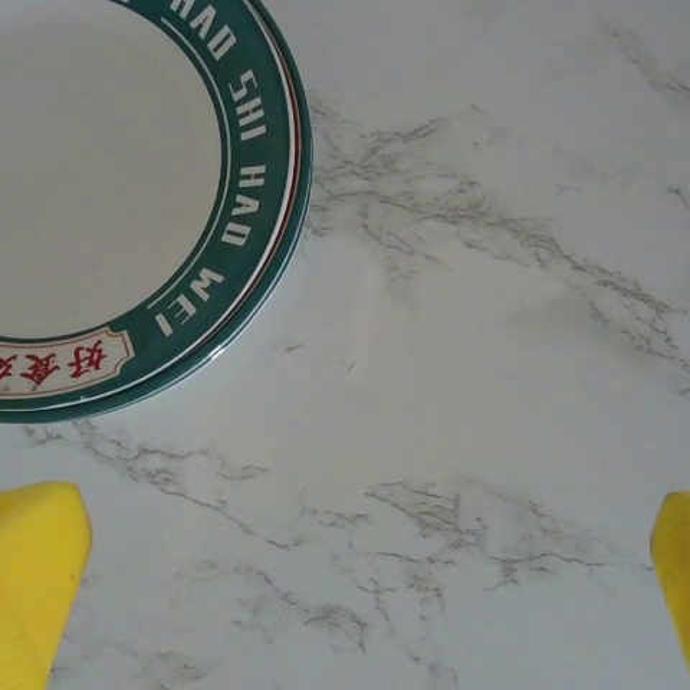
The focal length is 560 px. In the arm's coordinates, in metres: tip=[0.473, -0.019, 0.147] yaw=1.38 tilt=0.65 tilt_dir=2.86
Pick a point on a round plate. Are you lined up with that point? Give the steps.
Round plate: pixel (81, 201)
Spot straight below the gripper: (349, 460)
Error right in the image ≈ -0.103 m
Error up in the image ≈ 0.095 m
Image right, in the arm's axes = (cos(yaw), sin(yaw)) = (cos(1.38), sin(1.38)) = (0.190, 0.982)
Image up, in the arm's axes = (-sin(yaw), cos(yaw)) = (-0.982, 0.190)
Move = error right · image right + error up · image up = -0.103 · (0.190, 0.982) + 0.095 · (-0.982, 0.190) = (-0.113, -0.083) m
Target = tip + move = (0.473, -0.019) + (-0.113, -0.083) = (0.360, -0.102) m
Length of the move = √((-0.113)² + (-0.083)²) = 0.140 m
Lined up (within 0.02 m)? 0.140 ≥ 0.02, so no
